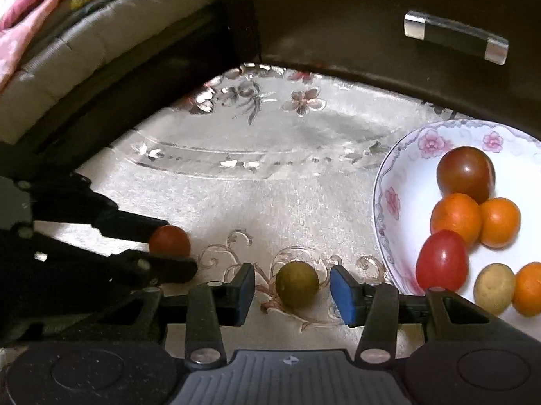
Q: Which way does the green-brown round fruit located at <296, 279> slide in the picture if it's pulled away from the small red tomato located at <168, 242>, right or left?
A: right
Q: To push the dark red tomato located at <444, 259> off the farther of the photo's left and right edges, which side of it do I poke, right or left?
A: right
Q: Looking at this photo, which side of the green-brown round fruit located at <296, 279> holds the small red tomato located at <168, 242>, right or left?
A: left
